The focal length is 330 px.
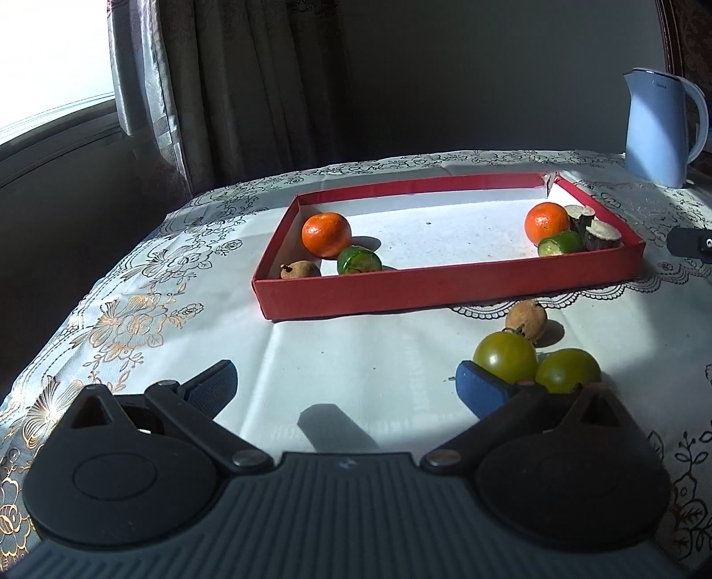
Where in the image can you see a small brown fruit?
(300,271)

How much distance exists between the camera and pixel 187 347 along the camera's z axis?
8.75 inches

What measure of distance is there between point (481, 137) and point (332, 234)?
1178 millimetres

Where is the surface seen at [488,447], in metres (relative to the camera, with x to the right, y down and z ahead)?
(0.032, 0.037, 0.063)

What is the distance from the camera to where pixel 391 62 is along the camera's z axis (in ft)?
3.62

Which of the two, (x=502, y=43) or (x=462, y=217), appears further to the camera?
(x=502, y=43)

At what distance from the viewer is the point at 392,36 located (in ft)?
3.43

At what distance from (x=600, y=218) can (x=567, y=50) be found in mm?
1249

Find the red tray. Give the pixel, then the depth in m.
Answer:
(445, 290), 0.211 m

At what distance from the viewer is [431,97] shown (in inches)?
44.89

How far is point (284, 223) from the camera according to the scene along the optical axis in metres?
0.31

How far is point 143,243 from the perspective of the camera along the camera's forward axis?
45.3cm

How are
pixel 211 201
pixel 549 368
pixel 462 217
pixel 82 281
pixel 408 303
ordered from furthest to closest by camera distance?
1. pixel 82 281
2. pixel 211 201
3. pixel 462 217
4. pixel 408 303
5. pixel 549 368

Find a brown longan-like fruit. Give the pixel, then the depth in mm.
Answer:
[526,319], 168 mm

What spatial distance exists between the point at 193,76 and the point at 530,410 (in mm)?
799

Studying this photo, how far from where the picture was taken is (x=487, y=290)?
0.21m

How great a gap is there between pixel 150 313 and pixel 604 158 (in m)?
0.85

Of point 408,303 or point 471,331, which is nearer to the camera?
point 471,331

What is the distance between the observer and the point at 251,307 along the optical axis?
0.836 feet

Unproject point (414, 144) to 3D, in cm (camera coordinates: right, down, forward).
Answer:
(27.5, -56.1, 125.2)

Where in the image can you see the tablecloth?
[378,356]
